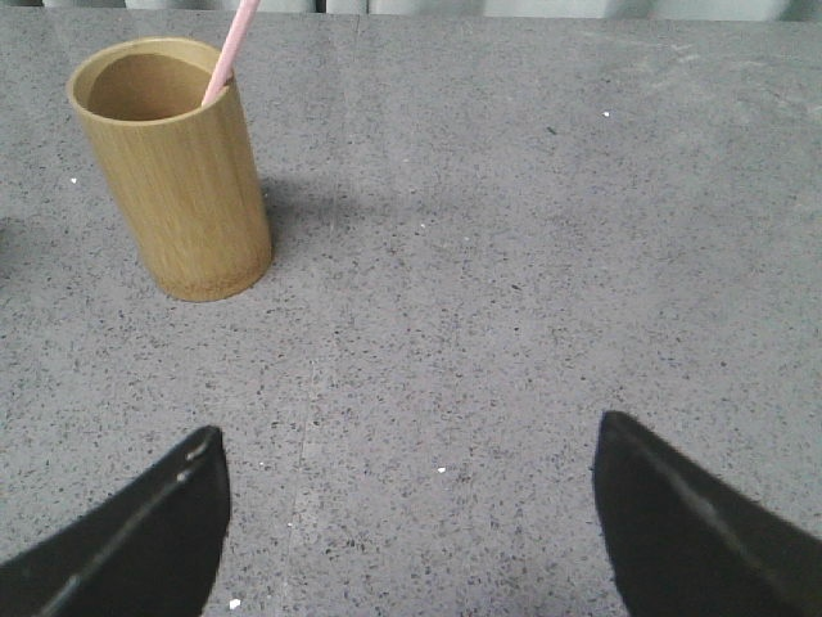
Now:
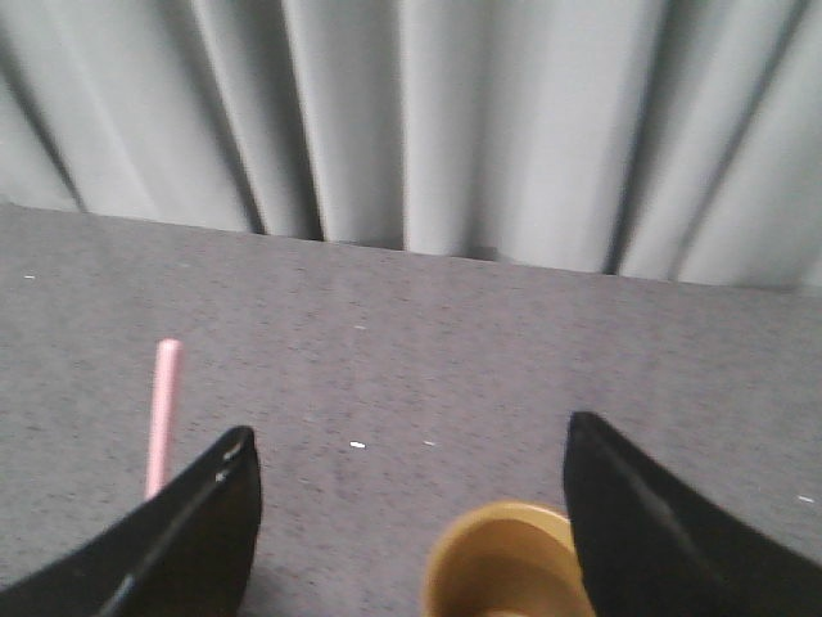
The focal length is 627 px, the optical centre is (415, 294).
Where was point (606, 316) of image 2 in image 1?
[308, 39]
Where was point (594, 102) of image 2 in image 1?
out of view
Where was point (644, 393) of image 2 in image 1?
[331, 82]
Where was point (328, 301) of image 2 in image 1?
[45, 48]
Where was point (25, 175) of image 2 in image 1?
out of view
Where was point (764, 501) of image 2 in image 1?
[413, 132]
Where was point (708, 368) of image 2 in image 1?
[385, 63]
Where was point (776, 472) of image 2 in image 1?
[425, 115]
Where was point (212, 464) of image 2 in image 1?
on the gripper
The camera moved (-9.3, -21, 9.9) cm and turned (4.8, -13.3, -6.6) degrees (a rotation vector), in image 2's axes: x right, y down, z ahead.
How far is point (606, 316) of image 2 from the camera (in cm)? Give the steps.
Same point in image 1: (308, 39)
Lens distortion: small
Corrected for the turn = (308, 39) rotated by (-4.8, 13.3, 6.6) degrees = (481, 98)
Parallax in y = 98 - 316 = -218 px
Pixels from centre = 98 - 294 = -196 px
Depth = (focal length * move down - pixels from centre * move ahead) / parallax = (627 * (-21) - (-196) * 9.9) / (-218) = (-13167 - (-1940.4)) / (-218) = -11226.6 / (-218) = 51.5 cm
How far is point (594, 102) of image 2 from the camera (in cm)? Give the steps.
Same point in image 1: out of view, so can't triangulate
Estimated depth ~ 44.6 cm
